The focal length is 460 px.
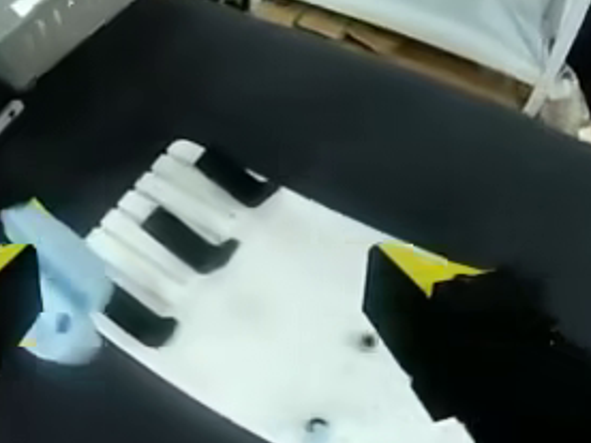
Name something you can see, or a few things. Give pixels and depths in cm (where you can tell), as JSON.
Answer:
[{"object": "board", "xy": [296, 332], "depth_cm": 28.4}, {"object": "case", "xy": [54, 283]}]

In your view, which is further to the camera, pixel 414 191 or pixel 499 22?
pixel 499 22

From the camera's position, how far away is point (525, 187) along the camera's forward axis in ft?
1.157

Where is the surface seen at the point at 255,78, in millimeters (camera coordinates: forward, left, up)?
(396, 35, 130)

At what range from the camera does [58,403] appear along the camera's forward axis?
245 millimetres

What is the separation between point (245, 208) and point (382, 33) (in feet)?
4.655

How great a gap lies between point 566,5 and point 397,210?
131.3 centimetres

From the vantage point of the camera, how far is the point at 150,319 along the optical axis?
0.845 feet

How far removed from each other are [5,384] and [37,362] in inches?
1.14

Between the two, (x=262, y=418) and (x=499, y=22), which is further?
(x=499, y=22)

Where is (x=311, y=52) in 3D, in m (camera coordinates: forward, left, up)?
(0.419, -0.018, 0.163)

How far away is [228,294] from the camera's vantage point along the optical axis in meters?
0.291

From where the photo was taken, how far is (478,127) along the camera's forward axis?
38.3cm

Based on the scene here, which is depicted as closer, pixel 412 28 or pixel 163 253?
pixel 163 253

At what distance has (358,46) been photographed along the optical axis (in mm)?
1506

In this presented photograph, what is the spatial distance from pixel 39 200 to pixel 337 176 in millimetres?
232

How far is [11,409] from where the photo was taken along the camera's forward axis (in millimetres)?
236

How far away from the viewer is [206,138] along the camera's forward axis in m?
0.357
